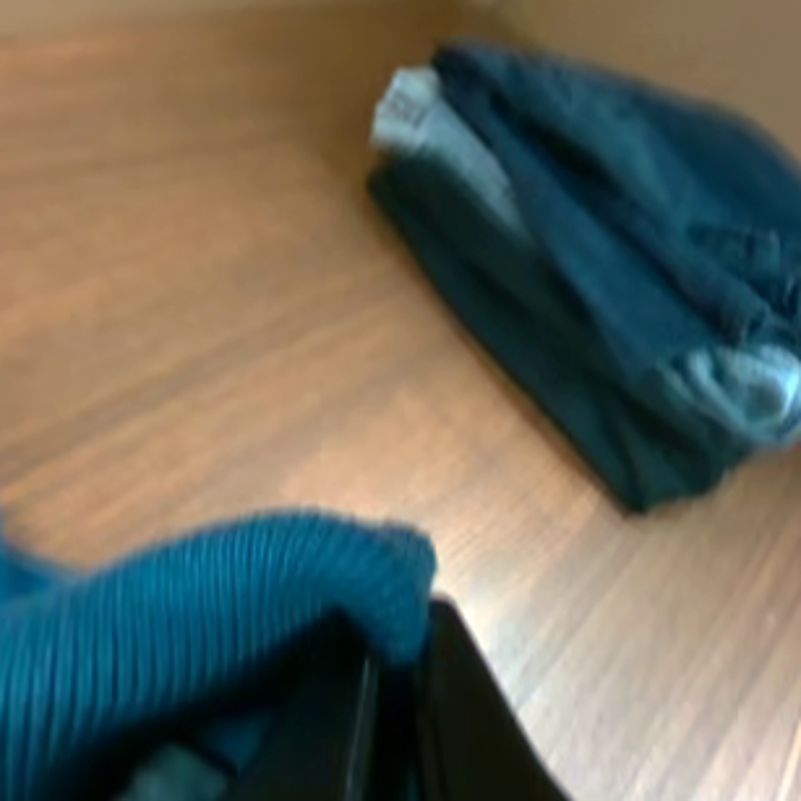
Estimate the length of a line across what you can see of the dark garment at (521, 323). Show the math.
Physical span: about 24.3 cm
Endpoints: (371, 184), (702, 491)
Span in pixels = sqrt((702 - 371)^2 + (491 - 184)^2) = 451 px
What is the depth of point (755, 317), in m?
0.40
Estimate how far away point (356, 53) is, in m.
0.61
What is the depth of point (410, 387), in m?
0.39
